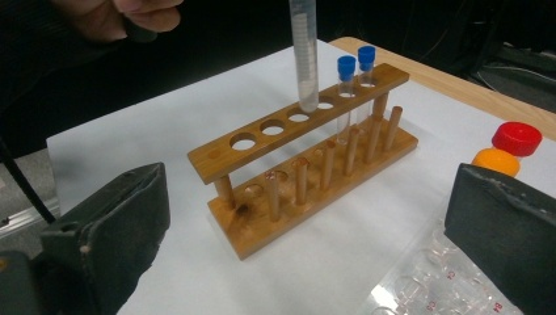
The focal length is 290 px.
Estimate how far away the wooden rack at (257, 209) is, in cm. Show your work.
Physical span ≈ 21.1 cm
Edges: (210, 208), (401, 112)
Span in the image = √((401 - 210)² + (208 - 112)²) = 214 px
Distance from the camera = focal length · physical span / span in the image = 290 · 21.1 / 214 = 28.6 cm
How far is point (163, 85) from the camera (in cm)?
98.4
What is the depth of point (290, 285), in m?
0.24
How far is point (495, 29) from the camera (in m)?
1.29
